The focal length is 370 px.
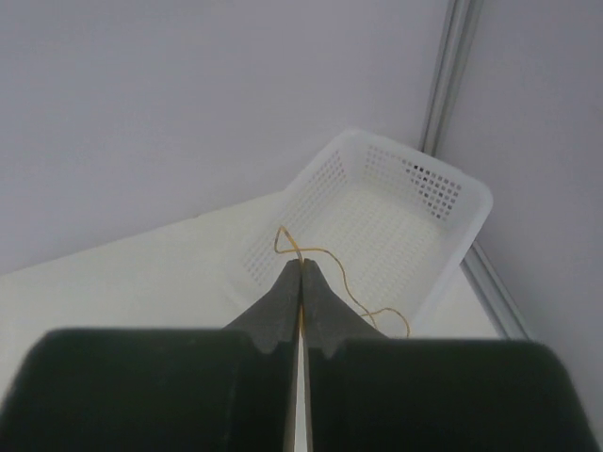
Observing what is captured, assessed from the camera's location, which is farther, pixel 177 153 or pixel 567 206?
pixel 177 153

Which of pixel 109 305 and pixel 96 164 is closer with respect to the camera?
pixel 96 164

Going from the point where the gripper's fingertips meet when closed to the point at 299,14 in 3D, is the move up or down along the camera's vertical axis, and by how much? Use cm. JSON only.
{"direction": "up", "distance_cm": 28.3}

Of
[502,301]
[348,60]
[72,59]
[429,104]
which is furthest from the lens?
[429,104]

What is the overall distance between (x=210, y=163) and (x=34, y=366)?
59.5cm

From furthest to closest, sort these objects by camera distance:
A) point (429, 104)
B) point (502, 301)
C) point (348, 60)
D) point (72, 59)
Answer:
point (429, 104)
point (502, 301)
point (348, 60)
point (72, 59)

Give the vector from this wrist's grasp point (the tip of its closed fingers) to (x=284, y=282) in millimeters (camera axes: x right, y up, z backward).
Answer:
(-5, 1, 31)

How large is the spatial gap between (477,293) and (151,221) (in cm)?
57.3

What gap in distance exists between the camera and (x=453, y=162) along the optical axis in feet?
2.121

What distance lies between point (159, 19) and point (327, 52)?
215mm

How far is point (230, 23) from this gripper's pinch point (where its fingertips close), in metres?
0.395

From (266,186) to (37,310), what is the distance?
463 millimetres

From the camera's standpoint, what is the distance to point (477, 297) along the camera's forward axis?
57.1 cm

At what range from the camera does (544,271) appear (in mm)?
494

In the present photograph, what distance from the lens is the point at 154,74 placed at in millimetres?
455

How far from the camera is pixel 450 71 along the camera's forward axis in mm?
557

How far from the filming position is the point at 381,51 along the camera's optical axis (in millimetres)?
521

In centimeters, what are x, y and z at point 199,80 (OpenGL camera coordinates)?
(-13.6, 19.7, -47.9)

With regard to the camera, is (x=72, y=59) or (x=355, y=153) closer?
(x=72, y=59)

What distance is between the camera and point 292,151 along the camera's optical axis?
2.076ft

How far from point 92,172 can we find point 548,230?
64.0 centimetres

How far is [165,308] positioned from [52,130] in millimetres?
313

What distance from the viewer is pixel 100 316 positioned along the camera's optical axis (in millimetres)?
624

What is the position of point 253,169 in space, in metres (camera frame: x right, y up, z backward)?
(-0.085, 0.108, -0.642)

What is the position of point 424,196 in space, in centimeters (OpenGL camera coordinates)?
(20.6, 5.9, -62.0)

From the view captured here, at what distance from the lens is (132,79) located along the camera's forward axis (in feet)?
1.482

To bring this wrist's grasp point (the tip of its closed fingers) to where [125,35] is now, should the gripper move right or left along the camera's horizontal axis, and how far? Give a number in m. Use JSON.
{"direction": "left", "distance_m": 0.198}
